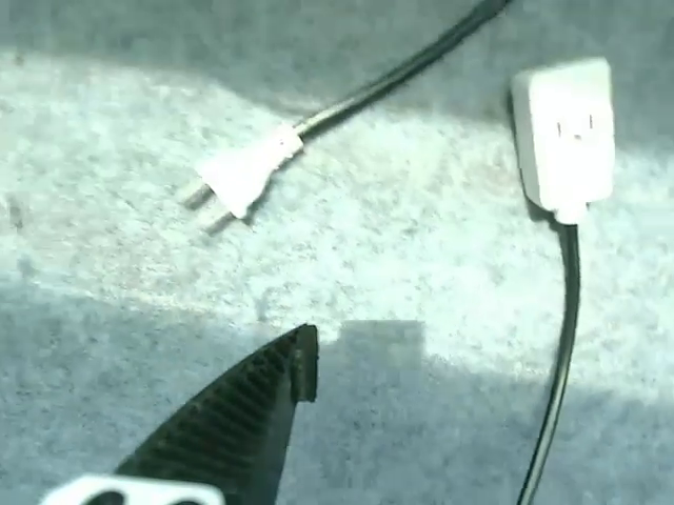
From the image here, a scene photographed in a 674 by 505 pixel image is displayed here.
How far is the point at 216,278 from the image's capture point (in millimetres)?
200

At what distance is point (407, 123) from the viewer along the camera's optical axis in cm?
19.1

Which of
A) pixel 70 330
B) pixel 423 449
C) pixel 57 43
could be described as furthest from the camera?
pixel 423 449

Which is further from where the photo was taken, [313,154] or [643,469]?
[643,469]

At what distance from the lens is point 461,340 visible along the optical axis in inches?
8.39

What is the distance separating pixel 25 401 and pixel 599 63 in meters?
0.27

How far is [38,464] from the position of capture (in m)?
0.21

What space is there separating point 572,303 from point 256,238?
0.14 metres

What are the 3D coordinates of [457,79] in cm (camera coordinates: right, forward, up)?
(4.3, 18.9, 6.9)

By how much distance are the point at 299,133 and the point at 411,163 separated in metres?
0.05

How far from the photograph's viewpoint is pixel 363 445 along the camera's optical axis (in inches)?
8.71

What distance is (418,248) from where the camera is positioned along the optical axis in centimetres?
20.2

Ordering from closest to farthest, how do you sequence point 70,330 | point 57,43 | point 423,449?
1. point 57,43
2. point 70,330
3. point 423,449

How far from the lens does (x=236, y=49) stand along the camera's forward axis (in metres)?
0.18

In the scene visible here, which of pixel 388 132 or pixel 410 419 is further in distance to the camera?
pixel 410 419

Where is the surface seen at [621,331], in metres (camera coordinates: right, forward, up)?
(0.124, 0.217, -0.036)

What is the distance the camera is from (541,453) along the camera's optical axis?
22.4 cm

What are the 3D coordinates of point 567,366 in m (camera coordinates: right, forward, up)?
(0.098, 0.215, -0.051)

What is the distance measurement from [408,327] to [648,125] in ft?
0.43

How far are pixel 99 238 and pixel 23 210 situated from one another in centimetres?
3.0

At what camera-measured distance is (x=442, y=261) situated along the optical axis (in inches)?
8.05

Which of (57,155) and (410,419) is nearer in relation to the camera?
(57,155)

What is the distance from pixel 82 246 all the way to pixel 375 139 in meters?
0.13
